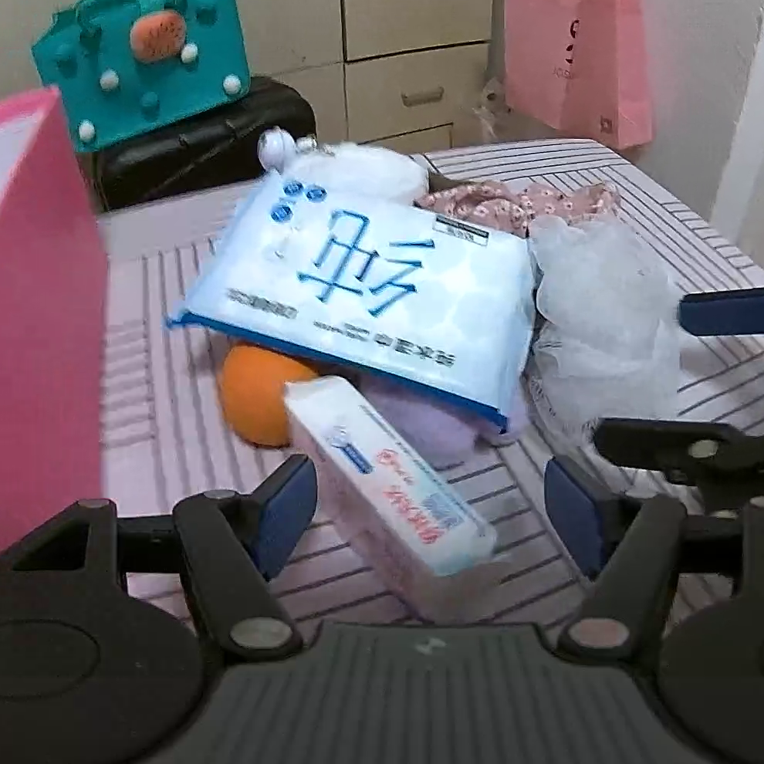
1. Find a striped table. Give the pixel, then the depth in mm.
(x=752, y=388), 244 mm
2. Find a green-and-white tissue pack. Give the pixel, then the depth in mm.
I don't see the green-and-white tissue pack anywhere in the frame.
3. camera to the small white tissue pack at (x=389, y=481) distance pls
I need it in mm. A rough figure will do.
159 mm.
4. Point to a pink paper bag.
(x=574, y=56)
